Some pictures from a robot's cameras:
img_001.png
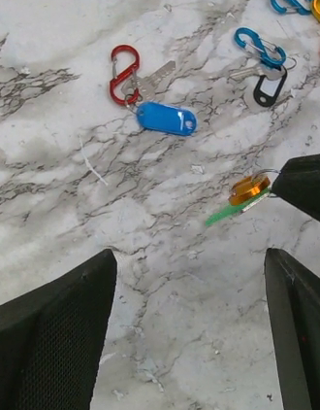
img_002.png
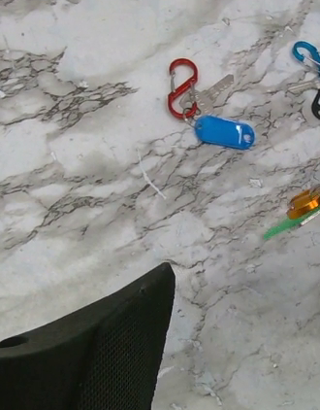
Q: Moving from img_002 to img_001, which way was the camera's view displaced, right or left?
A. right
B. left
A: A. right
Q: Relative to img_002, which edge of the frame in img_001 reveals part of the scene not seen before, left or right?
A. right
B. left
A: A. right
